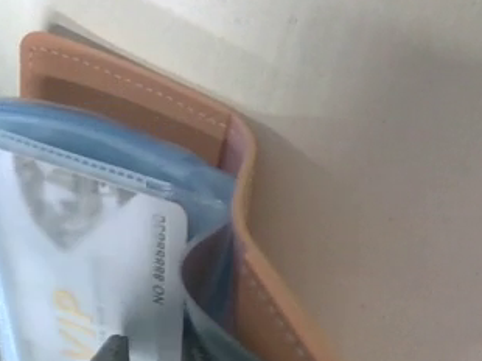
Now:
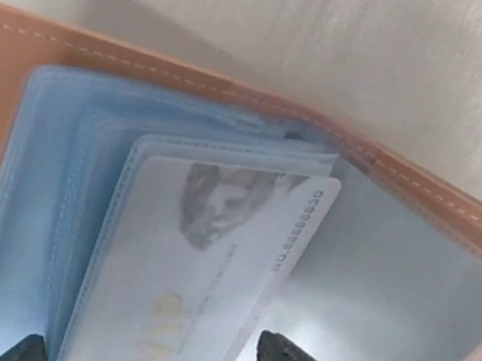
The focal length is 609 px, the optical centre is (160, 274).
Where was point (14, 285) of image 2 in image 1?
moved
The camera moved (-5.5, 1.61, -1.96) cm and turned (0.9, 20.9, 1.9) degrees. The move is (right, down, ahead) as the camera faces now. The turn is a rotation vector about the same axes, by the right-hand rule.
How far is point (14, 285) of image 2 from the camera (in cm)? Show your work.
Same point in image 1: it moved, so can't triangulate
Estimated depth ≈ 13.5 cm
